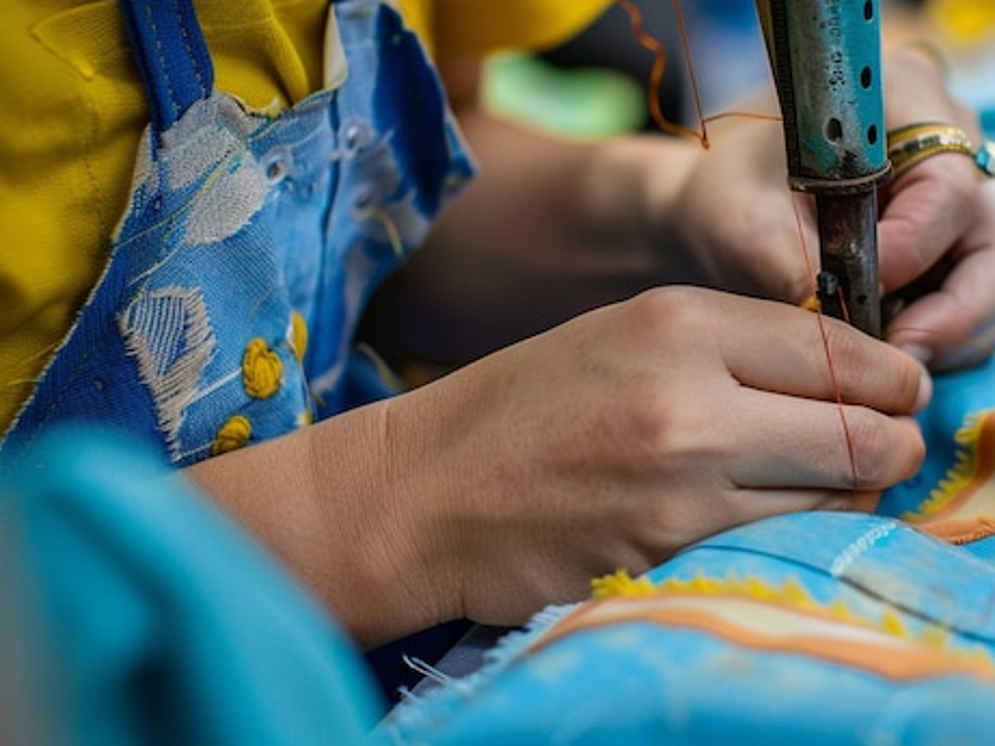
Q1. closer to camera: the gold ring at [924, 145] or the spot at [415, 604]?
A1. The spot at [415, 604] is closer.

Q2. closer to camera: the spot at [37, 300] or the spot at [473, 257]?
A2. The spot at [37, 300] is closer.

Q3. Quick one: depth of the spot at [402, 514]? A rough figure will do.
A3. Roughly 0.45 meters from the viewpoint.

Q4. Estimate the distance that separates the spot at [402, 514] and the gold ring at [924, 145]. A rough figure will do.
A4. 0.17 meters or so.

